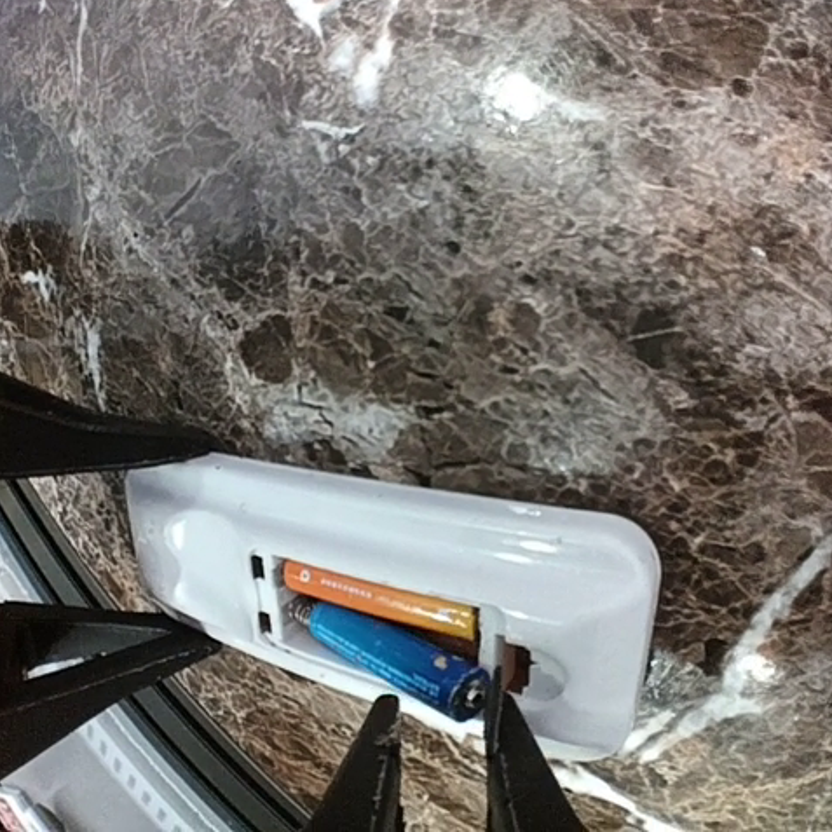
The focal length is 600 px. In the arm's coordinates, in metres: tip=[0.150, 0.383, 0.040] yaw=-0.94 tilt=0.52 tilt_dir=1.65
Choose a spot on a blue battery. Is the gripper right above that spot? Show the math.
Blue battery: pixel (409, 661)
Going straight down, the gripper lands at: (449, 710)
Gap right in the image ≈ -0.009 m
Gap up in the image ≈ 0.006 m
Image right, in the arm's axes = (cos(yaw), sin(yaw)) = (cos(-0.94), sin(-0.94)) = (0.590, -0.808)
Image up, in the arm's axes = (-sin(yaw), cos(yaw)) = (0.808, 0.590)
Move = gap right * image right + gap up * image up = -0.009 * (0.590, -0.808) + 0.006 * (0.808, 0.590) = (0.000, 0.011) m
Goal = tip + move = (0.150, 0.383) + (0.000, 0.011) = (0.150, 0.394) m
Distance to move = sqrt(0.000^2 + 0.011^2) = 0.011 m
Lined up (within 0.02 m)? 0.011 < 0.02, so yes
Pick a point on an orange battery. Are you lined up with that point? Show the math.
Orange battery: pixel (400, 606)
Going straight down, the gripper lands at: (449, 710)
Gap right in the image ≈ -0.013 m
Gap up in the image ≈ 0.014 m
Image right, in the arm's axes = (cos(yaw), sin(yaw)) = (cos(-0.94), sin(-0.94)) = (0.590, -0.808)
Image up, in the arm's axes = (-sin(yaw), cos(yaw)) = (0.808, 0.590)
Move = gap right * image right + gap up * image up = -0.013 * (0.590, -0.808) + 0.014 * (0.808, 0.590) = (0.004, 0.019) m
Goal = tip + move = (0.150, 0.383) + (0.004, 0.019) = (0.154, 0.402) m
Distance to move = sqrt(0.004^2 + 0.019^2) = 0.019 m
Lined up (within 0.02 m)? 0.019 < 0.02, so yes
